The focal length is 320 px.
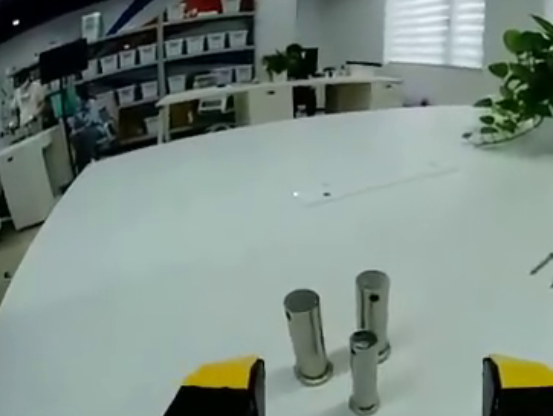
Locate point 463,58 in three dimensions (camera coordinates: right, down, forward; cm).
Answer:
(176.2, -154.7, 260.0)

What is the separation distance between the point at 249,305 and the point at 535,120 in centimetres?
74.2

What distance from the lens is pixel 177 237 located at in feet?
1.26

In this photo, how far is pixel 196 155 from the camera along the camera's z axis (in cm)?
73.0

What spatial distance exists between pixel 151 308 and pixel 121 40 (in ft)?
17.05

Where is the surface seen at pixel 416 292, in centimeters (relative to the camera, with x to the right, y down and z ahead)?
(11.4, 7.1, 24.4)

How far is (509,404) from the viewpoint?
57mm

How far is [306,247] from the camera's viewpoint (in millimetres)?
334

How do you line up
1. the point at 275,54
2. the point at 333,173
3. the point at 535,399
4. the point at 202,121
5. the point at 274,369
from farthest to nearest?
the point at 202,121 > the point at 275,54 > the point at 333,173 > the point at 274,369 > the point at 535,399

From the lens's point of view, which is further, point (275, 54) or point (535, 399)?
point (275, 54)

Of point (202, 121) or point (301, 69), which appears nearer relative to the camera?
point (301, 69)

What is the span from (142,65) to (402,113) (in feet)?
14.91

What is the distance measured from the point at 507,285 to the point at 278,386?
213 mm

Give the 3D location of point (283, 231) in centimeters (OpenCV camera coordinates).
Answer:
(0.8, 2.7, 36.8)

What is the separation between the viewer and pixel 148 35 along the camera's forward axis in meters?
4.19

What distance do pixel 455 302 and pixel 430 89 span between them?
3552 millimetres

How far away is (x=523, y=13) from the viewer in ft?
5.75

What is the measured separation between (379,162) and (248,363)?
50.8cm

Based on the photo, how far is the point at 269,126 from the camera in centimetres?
93.7

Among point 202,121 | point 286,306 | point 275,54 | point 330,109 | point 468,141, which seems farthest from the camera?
point 202,121

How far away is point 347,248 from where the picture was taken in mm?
321

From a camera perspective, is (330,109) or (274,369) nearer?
(274,369)

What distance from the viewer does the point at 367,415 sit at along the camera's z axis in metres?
0.16
